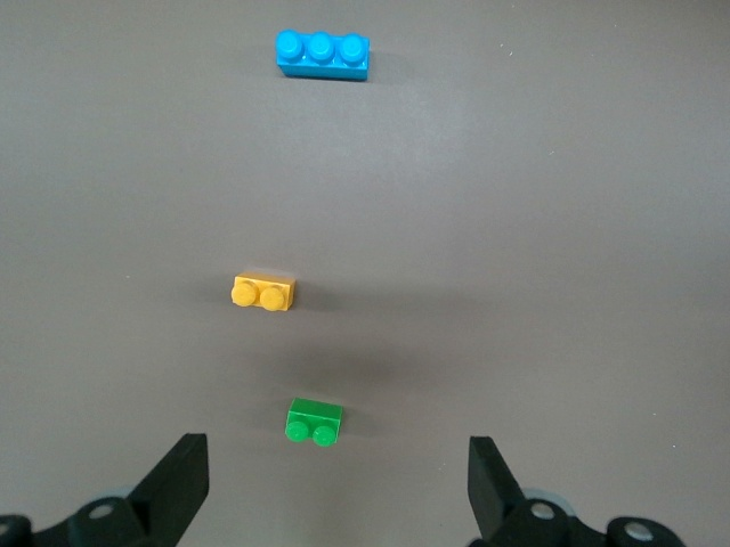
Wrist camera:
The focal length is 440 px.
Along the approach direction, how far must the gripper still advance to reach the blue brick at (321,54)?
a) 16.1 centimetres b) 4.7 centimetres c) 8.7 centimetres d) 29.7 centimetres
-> d)
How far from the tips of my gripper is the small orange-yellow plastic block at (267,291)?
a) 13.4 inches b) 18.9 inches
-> a)
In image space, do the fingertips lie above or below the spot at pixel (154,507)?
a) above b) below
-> a)
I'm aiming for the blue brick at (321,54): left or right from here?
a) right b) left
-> b)
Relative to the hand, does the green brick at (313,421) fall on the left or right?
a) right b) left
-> b)
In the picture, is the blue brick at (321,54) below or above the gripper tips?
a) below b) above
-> b)
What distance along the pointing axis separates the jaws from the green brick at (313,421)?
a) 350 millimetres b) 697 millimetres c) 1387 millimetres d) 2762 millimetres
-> a)
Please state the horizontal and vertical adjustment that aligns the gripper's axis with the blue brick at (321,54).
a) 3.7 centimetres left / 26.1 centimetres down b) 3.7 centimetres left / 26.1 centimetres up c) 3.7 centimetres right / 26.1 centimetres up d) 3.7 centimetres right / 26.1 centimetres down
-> b)
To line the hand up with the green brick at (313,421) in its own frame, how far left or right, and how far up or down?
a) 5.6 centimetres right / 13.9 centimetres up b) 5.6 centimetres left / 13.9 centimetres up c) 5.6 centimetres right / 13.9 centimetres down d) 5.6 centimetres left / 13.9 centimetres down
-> d)
